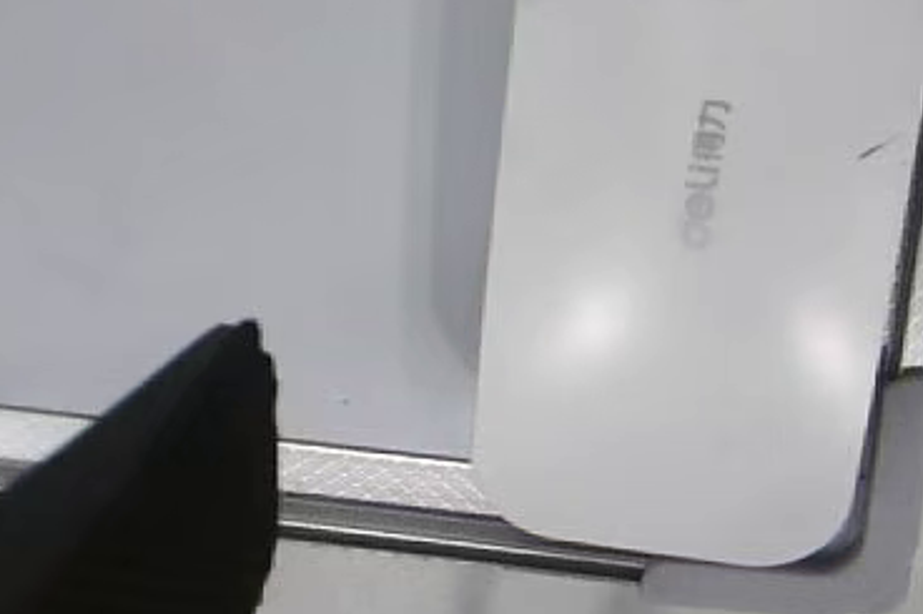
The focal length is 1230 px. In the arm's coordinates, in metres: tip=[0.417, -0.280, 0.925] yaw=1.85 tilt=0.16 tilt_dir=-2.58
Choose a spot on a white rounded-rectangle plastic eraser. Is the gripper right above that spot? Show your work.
White rounded-rectangle plastic eraser: at (706, 139)
Going straight down, the gripper lands at: (630, 197)
Error right in the image ≈ 0.011 m
Error up in the image ≈ 0.009 m
Image right, in the arm's axes = (cos(yaw), sin(yaw)) = (cos(1.85), sin(1.85)) = (-0.276, 0.961)
Image up, in the arm's axes = (-sin(yaw), cos(yaw)) = (-0.961, -0.276)
Move = error right · image right + error up · image up = 0.011 · (-0.276, 0.961) + 0.009 · (-0.961, -0.276) = (-0.012, 0.008) m
Target = tip + move = (0.417, -0.280) + (-0.012, 0.008) = (0.405, -0.272) m
Length of the move = √((-0.012)² + 0.008²) = 0.014 m
Lined up (within 0.02 m)? 0.014 < 0.02, so yes
